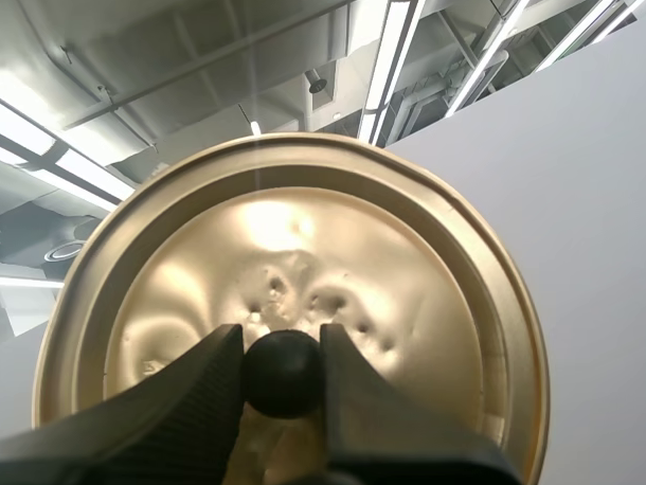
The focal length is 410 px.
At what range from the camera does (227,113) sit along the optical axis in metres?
2.27

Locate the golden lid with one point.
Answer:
[299,294]

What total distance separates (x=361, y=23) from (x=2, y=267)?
2218 millimetres

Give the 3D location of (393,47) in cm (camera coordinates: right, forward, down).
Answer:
(36.8, 212.4, -102.3)

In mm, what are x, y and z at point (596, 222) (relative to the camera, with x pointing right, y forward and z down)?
(249, 368, -18)

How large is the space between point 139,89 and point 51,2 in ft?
1.56

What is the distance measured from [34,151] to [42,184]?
72.1cm

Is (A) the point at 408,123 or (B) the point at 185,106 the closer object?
(B) the point at 185,106

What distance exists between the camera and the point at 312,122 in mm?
3197

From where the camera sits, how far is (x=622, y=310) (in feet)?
1.18

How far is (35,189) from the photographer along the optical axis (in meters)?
2.08

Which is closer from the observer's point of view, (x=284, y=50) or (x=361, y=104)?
(x=284, y=50)

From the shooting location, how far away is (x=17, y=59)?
1.32 metres

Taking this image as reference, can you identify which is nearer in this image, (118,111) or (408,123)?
(118,111)

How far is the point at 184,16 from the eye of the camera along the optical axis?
1.46 metres

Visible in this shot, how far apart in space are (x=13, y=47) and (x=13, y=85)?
16.7 centimetres

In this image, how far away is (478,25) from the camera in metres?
2.94

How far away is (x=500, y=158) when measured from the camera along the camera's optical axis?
0.37 meters
